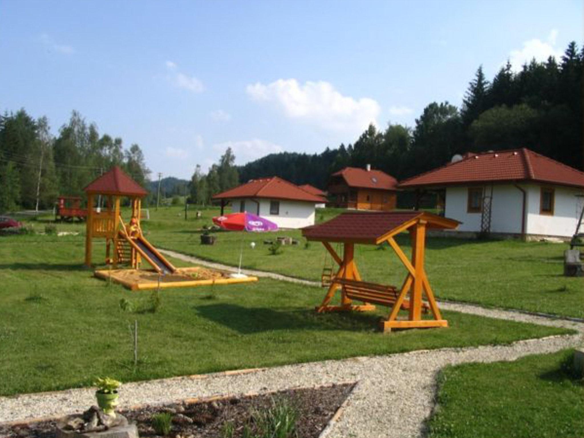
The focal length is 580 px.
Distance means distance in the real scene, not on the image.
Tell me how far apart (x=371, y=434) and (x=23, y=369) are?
4.66 metres

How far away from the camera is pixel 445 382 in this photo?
669 centimetres

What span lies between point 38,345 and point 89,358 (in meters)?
1.22

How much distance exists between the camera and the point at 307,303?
13055 millimetres

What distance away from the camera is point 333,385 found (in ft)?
22.3

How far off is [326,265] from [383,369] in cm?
1245

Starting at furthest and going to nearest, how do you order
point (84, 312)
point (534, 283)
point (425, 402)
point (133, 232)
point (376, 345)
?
point (133, 232)
point (534, 283)
point (84, 312)
point (376, 345)
point (425, 402)

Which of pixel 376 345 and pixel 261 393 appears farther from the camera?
pixel 376 345

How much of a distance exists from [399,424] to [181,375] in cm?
301

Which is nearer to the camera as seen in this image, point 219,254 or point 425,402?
point 425,402

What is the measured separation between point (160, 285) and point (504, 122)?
51844mm

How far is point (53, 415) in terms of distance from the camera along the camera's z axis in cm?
563

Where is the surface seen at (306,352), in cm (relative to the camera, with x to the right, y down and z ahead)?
(21, 196, 848)

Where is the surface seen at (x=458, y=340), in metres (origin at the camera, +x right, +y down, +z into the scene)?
(2.68, 1.95, 9.28)

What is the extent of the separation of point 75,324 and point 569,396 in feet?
26.3

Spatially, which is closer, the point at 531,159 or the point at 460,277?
the point at 460,277

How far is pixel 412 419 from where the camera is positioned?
18.4 feet

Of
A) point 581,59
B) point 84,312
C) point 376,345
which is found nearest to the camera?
point 376,345

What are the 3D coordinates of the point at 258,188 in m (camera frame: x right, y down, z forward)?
(-2.50, -2.33, 43.44)

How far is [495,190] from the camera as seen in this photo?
27047 millimetres

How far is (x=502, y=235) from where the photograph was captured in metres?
26.3

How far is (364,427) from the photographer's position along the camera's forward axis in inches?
212

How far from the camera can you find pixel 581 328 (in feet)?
33.2
